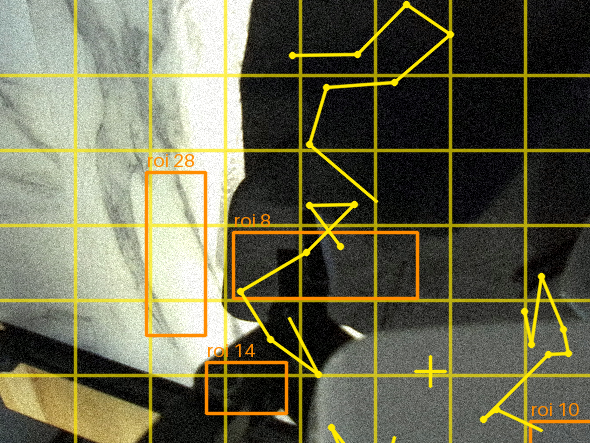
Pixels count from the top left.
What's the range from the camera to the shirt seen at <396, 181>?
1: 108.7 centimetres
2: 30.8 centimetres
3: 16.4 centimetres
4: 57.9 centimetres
3
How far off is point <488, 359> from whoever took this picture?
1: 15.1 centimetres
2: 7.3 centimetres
2
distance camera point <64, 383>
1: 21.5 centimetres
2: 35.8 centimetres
2
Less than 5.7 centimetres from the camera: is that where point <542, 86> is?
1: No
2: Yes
1
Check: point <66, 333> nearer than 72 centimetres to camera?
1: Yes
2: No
1
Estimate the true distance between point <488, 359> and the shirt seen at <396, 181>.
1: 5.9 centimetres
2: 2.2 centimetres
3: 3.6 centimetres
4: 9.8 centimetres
4
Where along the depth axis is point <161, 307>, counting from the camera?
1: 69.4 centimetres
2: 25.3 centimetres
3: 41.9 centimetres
2
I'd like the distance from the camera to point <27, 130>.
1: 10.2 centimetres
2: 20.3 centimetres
2
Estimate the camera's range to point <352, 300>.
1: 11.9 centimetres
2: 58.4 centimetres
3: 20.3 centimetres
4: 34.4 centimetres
3
